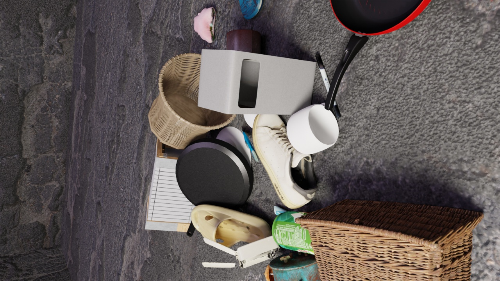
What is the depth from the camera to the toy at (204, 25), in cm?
107.9
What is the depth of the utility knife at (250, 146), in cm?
90.6
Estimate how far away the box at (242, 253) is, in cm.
85.3
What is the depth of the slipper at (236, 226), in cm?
94.9
